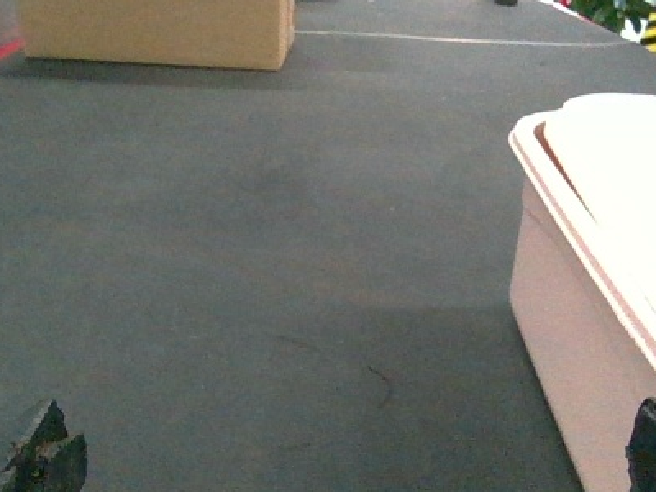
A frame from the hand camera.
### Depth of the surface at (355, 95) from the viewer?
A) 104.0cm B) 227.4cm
A)

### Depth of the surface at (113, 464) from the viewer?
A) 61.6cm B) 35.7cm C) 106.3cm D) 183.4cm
B)

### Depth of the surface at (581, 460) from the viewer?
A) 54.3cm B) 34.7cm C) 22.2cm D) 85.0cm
B)

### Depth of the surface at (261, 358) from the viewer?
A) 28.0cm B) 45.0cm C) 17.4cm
B)

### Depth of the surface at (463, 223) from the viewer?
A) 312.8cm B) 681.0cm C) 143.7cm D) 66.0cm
D)

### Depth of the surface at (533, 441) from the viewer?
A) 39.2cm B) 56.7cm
A)

